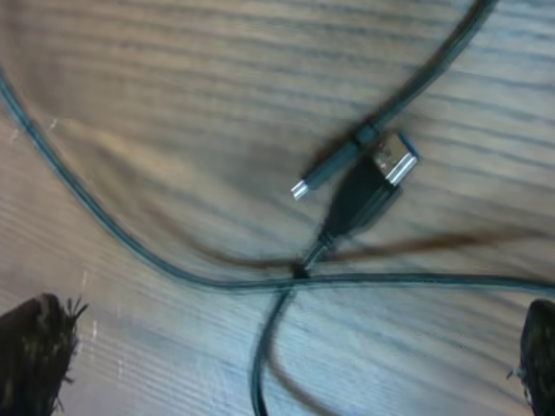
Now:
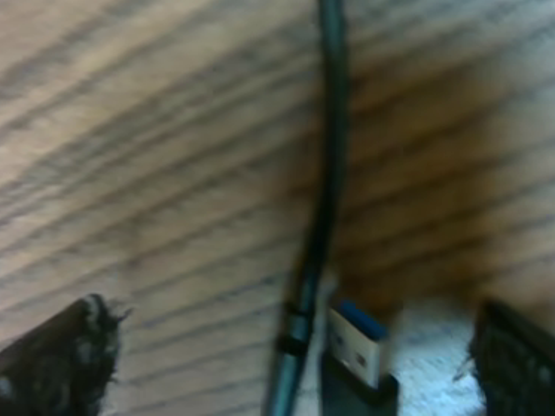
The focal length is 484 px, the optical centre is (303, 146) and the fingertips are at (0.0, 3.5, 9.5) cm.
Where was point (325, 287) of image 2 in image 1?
[391, 123]
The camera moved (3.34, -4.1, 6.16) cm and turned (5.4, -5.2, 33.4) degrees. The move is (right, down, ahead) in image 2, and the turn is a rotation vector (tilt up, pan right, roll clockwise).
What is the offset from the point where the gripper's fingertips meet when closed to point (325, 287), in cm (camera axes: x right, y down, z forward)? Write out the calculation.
In image 1: (391, 123)
Lens distortion: small
With the camera's turn undone = (391, 123) rotated by (-5.4, 5.2, -33.4) degrees = (419, 108)
Shift in y = 108 - 287 = -179 px
Pixels from centre = 108 - 146 = -38 px
Depth = (focal length * move down - pixels from centre * move ahead) / shift = (484 * (-4.1) - (-38) * 6.16) / (-179) = (-1984.4 - (-234.08)) / (-179) = -1750.32 / (-179) = 9.8 cm
Right of the camera = (x - centre x) * depth / focal length = (325 - 303) * 9.8 / 484 = 0.4 cm
Down from the camera = (y - centre y) * depth / focal length = (287 - 146) * 9.8 / 484 = 2.9 cm
Offset = (right, down, depth) - fingertips = (0.4, 2.9, 9.8) - (0.0, 3.5, 9.5) = (0.4, -0.6, 0.3) cm
Between the fingers? maybe
